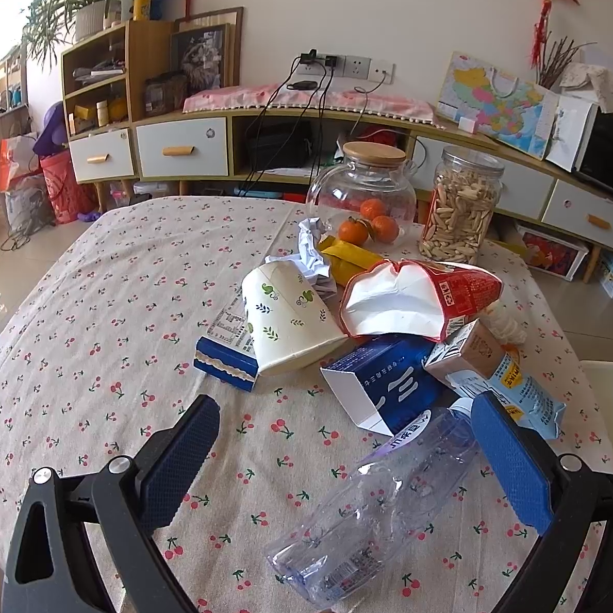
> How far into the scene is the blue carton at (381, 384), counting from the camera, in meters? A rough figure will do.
0.22 meters.
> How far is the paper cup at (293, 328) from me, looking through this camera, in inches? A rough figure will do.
9 inches.
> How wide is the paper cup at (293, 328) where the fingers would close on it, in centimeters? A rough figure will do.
6 centimeters.
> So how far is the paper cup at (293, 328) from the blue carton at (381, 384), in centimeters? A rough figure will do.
8 centimeters.
